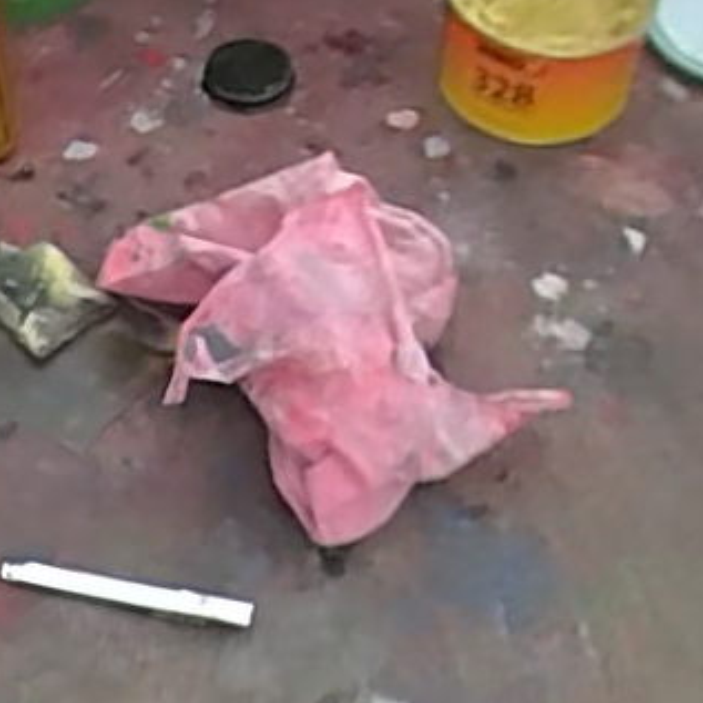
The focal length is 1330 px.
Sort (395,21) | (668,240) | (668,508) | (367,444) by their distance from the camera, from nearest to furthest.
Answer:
(367,444) < (668,508) < (668,240) < (395,21)

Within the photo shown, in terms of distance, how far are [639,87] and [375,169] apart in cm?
19.5

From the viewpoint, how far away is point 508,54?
0.811 metres

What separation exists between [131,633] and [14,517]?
8.7 cm

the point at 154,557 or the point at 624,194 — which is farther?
the point at 624,194

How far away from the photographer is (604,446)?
2.367ft

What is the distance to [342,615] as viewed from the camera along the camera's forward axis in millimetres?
648

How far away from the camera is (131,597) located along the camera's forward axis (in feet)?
2.073

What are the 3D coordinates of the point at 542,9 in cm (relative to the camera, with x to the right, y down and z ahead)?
(12.4, -22.5, 90.2)

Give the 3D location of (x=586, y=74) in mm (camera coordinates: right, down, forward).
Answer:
(139, -166, 821)

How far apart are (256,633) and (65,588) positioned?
95mm

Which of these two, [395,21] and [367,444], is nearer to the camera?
[367,444]

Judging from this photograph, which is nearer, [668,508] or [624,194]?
[668,508]

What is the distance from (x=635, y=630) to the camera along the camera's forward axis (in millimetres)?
656

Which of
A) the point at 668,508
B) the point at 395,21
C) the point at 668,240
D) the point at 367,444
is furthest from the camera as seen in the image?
the point at 395,21

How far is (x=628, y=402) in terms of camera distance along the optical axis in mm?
741

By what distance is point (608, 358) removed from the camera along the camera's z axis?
75.6 cm

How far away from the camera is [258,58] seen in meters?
0.872

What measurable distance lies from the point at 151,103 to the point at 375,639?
39.1cm

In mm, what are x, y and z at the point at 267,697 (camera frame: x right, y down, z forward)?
(-39, 161, 615)

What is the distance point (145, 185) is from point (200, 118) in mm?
70

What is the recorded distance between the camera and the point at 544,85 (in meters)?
0.823

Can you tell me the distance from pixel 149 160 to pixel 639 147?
0.310m
